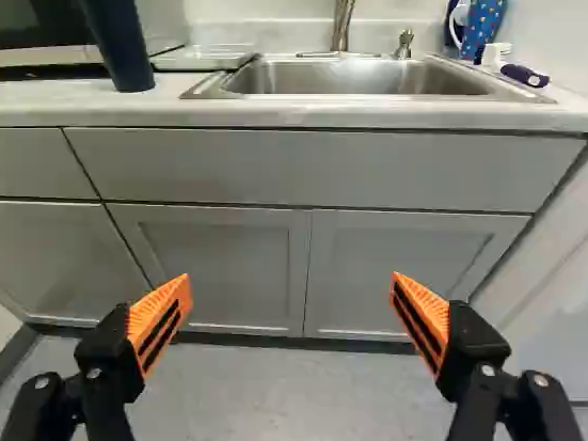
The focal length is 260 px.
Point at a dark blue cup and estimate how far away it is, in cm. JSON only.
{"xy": [121, 36], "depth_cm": 42.7}
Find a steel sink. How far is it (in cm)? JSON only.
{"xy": [359, 80], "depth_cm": 79.1}
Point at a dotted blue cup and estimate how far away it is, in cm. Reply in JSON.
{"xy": [483, 30], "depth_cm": 66.9}
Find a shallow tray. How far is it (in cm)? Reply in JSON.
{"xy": [204, 61], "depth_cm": 65.2}
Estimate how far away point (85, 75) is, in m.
0.599
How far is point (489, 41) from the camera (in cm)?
68.2
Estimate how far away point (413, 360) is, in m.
0.915
